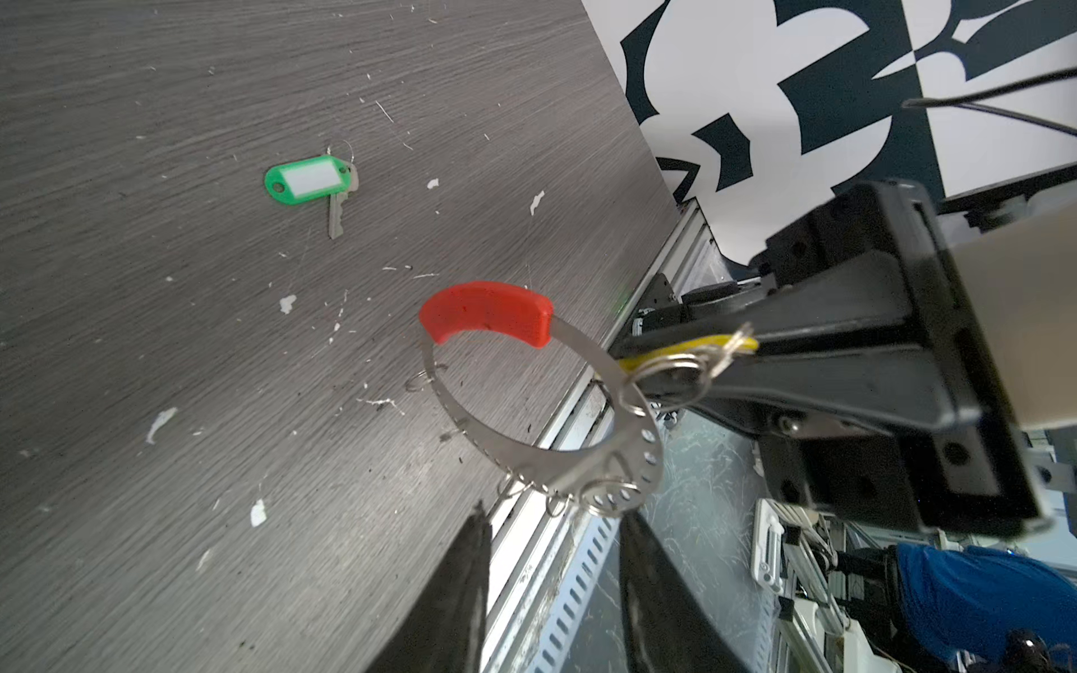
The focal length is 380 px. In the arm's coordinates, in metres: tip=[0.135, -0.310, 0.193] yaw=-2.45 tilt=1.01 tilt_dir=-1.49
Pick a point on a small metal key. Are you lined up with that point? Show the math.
Small metal key: at (338, 197)
Where the gripper would land, going straight down: (549, 539)
Offset right in the image ≈ -0.027 m
Offset up in the image ≈ 0.168 m
Image right, in the arm's axes = (cos(yaw), sin(yaw)) = (cos(-2.45), sin(-2.45)) = (-0.770, -0.638)
Image up, in the arm's axes = (-sin(yaw), cos(yaw)) = (0.638, -0.770)
Move = offset right × image right + offset up × image up = -0.027 × (-0.770, -0.638) + 0.168 × (0.638, -0.770) = (0.128, -0.112) m
Target = tip + move = (0.135, -0.310) + (0.128, -0.112) = (0.263, -0.422) m
Distance to move = √(0.128² + (-0.112)²) = 0.170 m
Lined up (within 0.02 m)? 0.170 ≥ 0.02, so no
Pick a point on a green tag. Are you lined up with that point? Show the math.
Green tag: at (312, 178)
Where the gripper would land, going straight down: (549, 539)
Offset right in the image ≈ -0.044 m
Offset up in the image ≈ 0.171 m
Image right, in the arm's axes = (cos(yaw), sin(yaw)) = (cos(-2.45), sin(-2.45)) = (-0.770, -0.638)
Image up, in the arm's axes = (-sin(yaw), cos(yaw)) = (0.638, -0.770)
Move = offset right × image right + offset up × image up = -0.044 × (-0.770, -0.638) + 0.171 × (0.638, -0.770) = (0.143, -0.104) m
Target = tip + move = (0.135, -0.310) + (0.143, -0.104) = (0.278, -0.414) m
Distance to move = √(0.143² + (-0.104)²) = 0.177 m
Lined up (within 0.02 m)? 0.177 ≥ 0.02, so no
